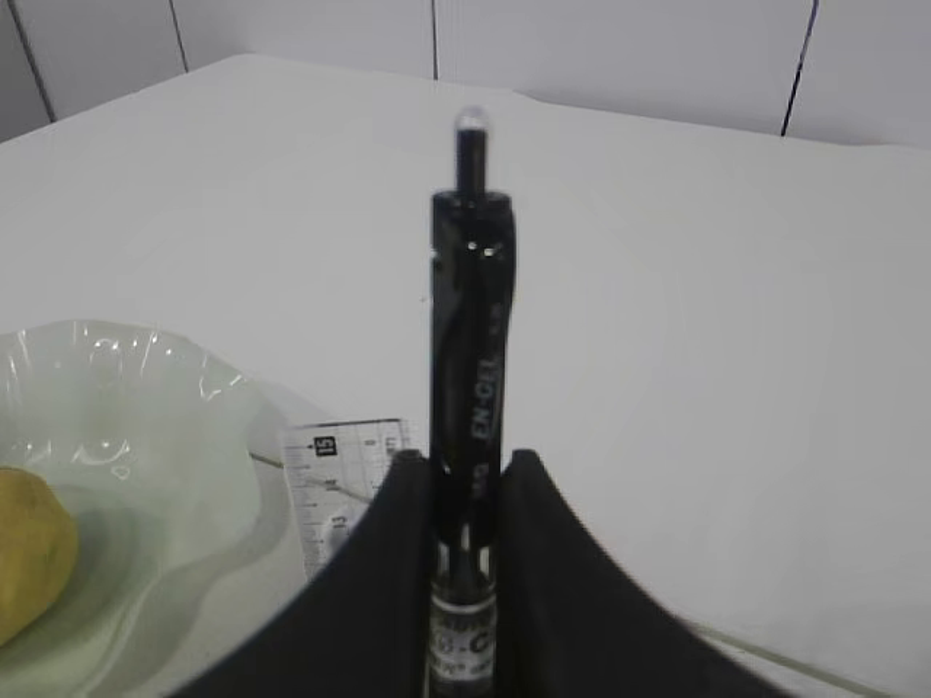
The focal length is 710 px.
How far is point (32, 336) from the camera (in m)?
0.362
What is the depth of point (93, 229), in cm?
57.4
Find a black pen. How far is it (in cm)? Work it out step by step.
Pixel: (473, 218)
Opposite edges: (431, 403), (503, 404)
Size in pixels = √((503 - 431)² + (404 - 403)²) = 72 px
True size ≈ 1.1 cm
Distance = focal length × true size / size in pixels = 710 × 1.1 / 72 = 10.8 cm
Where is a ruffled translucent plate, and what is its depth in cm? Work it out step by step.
Pixel: (121, 413)
Opposite edges: (130, 327), (130, 663)
Size in pixels = 663 - 327 = 336 px
True size ≈ 16.1 cm
Distance = focal length × true size / size in pixels = 710 × 16.1 / 336 = 34.0 cm
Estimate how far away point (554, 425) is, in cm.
38.5
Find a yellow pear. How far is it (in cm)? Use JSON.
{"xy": [37, 527], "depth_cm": 27.2}
